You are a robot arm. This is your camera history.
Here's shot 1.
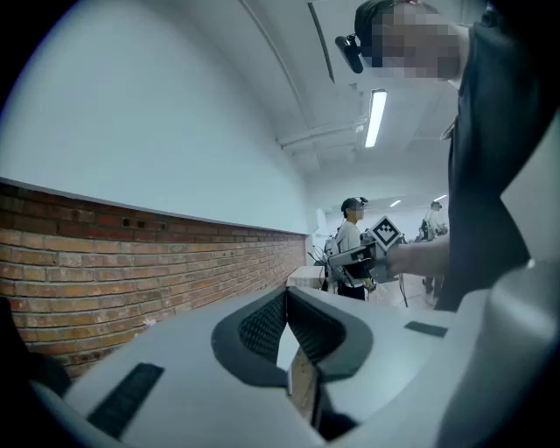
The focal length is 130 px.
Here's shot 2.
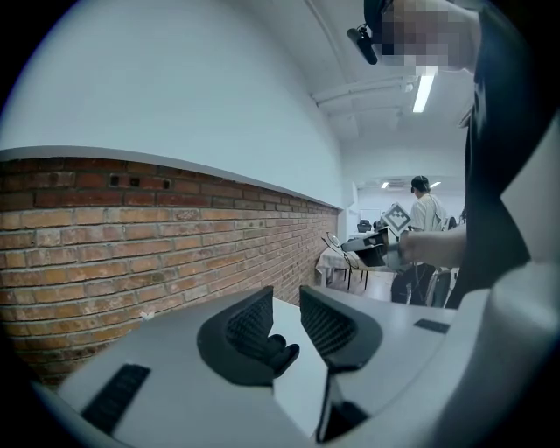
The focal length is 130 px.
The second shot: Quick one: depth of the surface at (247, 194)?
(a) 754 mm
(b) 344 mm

a

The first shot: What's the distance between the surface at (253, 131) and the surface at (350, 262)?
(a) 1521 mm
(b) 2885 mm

a

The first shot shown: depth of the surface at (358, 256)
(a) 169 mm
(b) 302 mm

b

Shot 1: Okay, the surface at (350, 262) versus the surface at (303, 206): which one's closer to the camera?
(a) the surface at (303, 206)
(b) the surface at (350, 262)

b

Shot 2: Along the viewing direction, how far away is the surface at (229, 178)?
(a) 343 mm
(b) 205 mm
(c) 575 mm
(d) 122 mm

c

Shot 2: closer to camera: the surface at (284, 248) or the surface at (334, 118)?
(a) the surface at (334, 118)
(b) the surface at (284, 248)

b

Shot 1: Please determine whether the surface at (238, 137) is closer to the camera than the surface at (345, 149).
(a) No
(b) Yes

b

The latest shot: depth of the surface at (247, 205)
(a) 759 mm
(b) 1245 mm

a

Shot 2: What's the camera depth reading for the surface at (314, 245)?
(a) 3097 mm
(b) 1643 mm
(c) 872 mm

b

